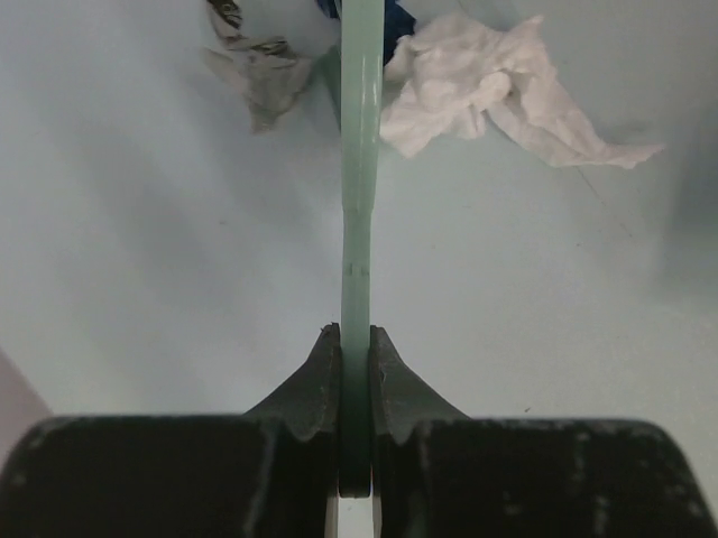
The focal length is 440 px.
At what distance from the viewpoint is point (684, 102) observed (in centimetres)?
18.5

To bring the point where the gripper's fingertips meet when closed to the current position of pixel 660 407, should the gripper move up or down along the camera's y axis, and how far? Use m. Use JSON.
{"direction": "down", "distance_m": 0.054}

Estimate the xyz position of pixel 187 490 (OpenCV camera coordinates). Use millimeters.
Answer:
(-13, 16, 31)

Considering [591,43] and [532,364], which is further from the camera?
[532,364]

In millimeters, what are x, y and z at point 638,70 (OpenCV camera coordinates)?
(118, -87, 186)

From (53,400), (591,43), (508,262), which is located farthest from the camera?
(53,400)

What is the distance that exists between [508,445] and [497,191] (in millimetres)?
201

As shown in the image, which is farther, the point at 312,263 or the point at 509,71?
the point at 312,263

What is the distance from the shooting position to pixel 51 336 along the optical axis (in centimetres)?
34.5

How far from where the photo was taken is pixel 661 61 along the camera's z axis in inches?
7.20

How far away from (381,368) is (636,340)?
0.19 m

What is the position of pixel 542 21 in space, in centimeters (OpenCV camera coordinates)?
(7.8, -11.0, 19.0)

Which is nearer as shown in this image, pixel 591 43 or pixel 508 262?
pixel 591 43

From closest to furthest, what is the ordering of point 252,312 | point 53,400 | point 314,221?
1. point 314,221
2. point 252,312
3. point 53,400

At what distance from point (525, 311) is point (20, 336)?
1.271 ft

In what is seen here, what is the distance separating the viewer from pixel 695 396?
8.93 inches

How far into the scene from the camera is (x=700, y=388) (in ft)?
0.74

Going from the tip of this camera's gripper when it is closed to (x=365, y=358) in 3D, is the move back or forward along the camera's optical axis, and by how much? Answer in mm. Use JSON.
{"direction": "back", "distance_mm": 40}

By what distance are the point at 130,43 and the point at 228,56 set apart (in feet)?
0.20

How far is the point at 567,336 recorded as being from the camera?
23.5 centimetres

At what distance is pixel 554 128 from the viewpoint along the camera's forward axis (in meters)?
0.20

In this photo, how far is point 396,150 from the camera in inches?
8.86

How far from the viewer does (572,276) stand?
0.732ft

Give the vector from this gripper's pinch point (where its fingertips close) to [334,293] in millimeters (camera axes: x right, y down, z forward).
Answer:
(-15, -6, 114)

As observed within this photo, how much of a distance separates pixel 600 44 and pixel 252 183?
18.4 cm

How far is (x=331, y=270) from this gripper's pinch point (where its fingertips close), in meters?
0.11

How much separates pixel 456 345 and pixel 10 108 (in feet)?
1.04
